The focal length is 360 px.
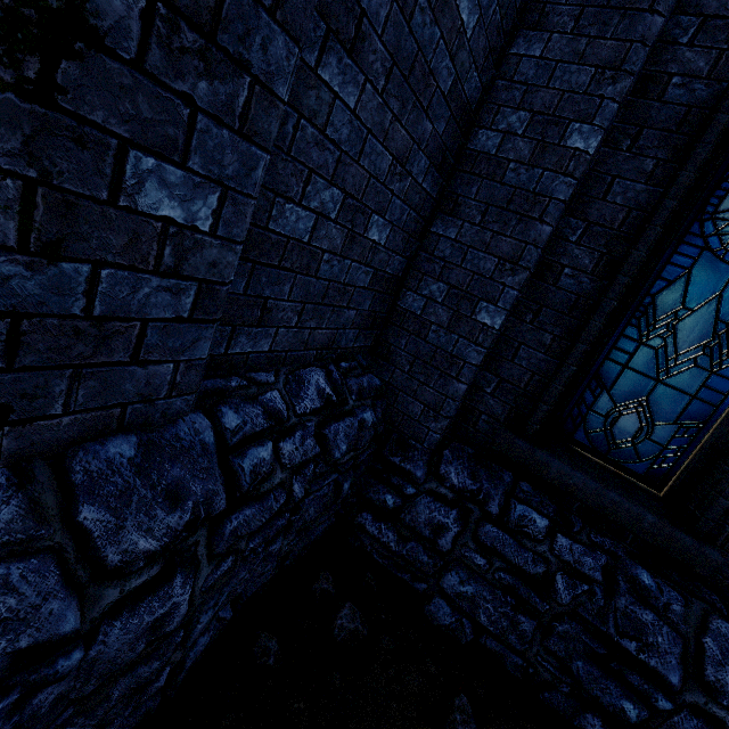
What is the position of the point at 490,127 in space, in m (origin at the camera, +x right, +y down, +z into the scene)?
(1.07, -2.02, 3.10)

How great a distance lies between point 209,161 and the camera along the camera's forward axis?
1276 mm

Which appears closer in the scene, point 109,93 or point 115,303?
point 109,93

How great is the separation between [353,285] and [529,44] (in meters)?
2.37

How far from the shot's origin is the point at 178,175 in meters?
1.22

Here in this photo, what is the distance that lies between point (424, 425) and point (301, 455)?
148 cm

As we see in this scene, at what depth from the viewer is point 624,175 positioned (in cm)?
292

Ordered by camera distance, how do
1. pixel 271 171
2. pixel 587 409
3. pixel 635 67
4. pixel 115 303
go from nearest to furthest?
pixel 115 303 < pixel 271 171 < pixel 635 67 < pixel 587 409

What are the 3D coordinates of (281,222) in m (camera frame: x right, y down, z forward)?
(-0.47, -0.80, 2.07)

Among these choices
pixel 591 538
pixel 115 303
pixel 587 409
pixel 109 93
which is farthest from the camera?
pixel 587 409

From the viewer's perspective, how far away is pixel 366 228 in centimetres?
277

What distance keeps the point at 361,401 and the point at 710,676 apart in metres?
3.08

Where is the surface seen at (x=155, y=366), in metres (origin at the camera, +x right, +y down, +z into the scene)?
(-0.86, 0.01, 1.50)

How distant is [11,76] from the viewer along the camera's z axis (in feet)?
2.72

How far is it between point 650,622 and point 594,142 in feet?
11.9

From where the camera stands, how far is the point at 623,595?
2.84 m

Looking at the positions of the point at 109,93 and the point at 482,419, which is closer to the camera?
the point at 109,93

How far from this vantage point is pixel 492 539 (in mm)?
3109

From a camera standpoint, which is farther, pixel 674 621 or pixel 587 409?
pixel 587 409

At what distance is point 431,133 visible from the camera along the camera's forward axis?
2.86 meters

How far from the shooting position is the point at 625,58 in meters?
2.64

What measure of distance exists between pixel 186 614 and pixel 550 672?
9.09ft

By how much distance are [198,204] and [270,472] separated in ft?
5.14
